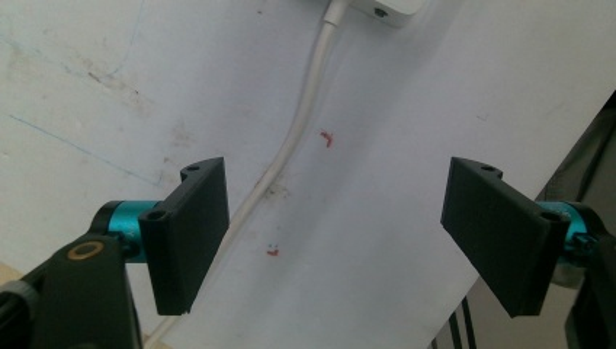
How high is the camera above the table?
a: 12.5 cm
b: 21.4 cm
b
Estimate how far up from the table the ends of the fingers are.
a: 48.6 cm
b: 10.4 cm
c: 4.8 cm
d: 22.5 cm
b
